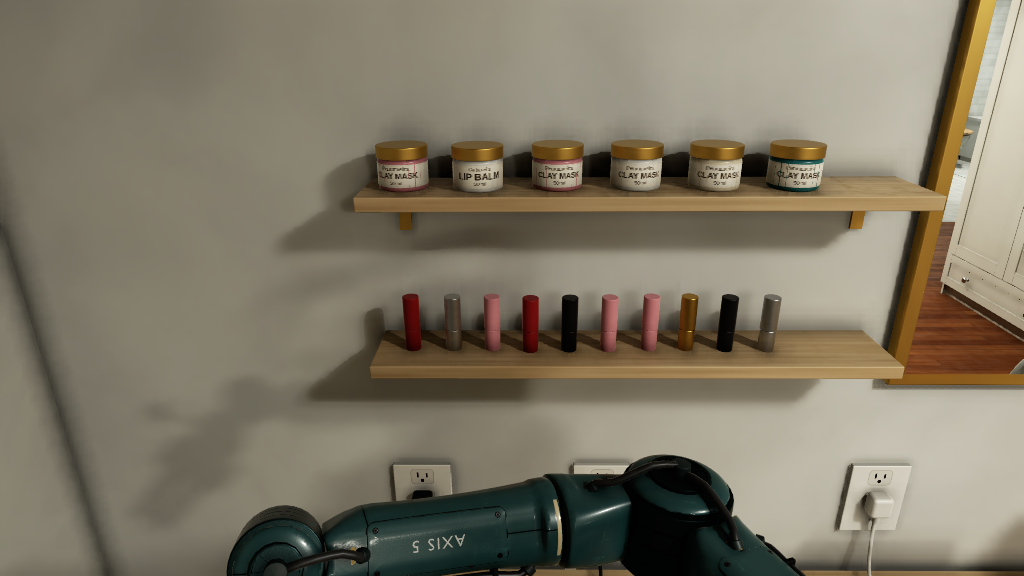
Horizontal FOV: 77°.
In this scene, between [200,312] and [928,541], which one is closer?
[200,312]

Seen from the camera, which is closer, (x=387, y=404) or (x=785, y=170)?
(x=785, y=170)

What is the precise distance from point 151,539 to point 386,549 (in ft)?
2.759

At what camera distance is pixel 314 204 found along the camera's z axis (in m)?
0.865

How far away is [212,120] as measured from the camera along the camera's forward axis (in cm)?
82.6

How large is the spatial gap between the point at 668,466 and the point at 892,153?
1.908ft

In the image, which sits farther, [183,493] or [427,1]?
[183,493]

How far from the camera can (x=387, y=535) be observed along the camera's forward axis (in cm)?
45.5

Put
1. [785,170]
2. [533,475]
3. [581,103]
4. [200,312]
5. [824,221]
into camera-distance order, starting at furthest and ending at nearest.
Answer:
[533,475]
[200,312]
[824,221]
[581,103]
[785,170]

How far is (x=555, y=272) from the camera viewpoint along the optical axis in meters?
0.897

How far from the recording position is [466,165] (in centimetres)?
75.2

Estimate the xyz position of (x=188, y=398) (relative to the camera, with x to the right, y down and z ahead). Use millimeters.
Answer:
(-487, 166, 978)

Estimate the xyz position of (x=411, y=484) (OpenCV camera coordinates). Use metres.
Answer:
(-0.158, 0.309, 1.020)

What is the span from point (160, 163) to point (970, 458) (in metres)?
1.250

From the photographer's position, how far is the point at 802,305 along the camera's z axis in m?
0.911

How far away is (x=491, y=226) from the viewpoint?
87.3 cm

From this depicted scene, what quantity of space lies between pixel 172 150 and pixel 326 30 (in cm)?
25.9

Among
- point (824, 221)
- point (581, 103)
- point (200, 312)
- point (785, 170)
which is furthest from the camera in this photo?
point (200, 312)

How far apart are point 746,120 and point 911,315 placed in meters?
0.363

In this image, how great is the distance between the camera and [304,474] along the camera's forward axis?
40.43 inches

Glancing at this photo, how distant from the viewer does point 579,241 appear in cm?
88.0

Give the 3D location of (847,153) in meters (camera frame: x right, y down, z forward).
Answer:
(0.430, -0.172, 0.832)

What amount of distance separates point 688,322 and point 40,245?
34.79 inches
